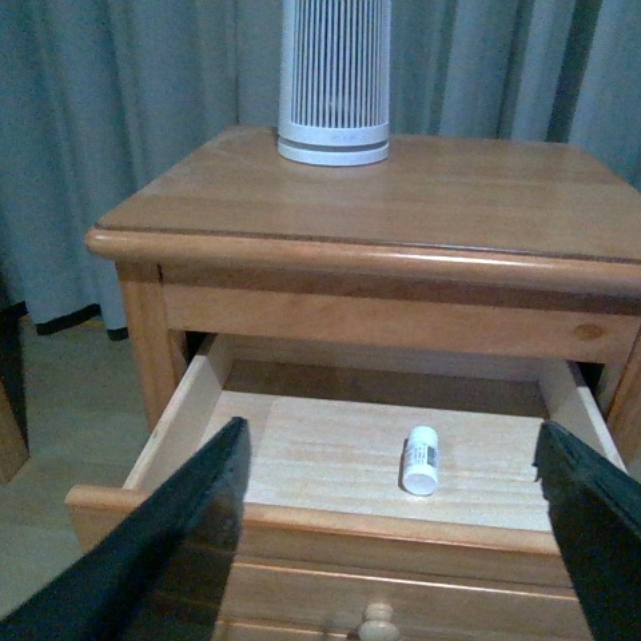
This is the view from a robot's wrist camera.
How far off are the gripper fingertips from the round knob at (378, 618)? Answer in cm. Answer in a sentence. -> The round knob at (378, 618) is located 26.4 cm from the end effector's fingertips.
